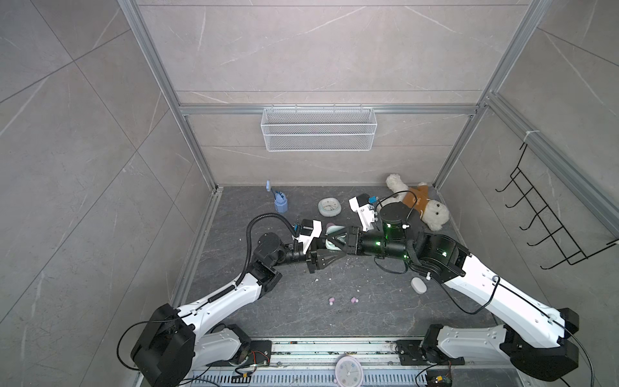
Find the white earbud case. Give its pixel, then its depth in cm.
(417, 286), 86.4 cm
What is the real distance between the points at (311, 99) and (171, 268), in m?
0.842
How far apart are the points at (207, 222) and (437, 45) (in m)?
1.150
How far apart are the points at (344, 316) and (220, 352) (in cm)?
42.0
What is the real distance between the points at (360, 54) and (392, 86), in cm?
17.1
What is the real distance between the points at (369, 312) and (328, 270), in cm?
21.4
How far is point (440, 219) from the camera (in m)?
1.034
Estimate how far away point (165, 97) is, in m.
0.877
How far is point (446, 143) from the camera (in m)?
1.065
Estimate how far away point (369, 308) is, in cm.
84.2
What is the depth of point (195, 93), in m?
0.897
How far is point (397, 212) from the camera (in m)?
0.452
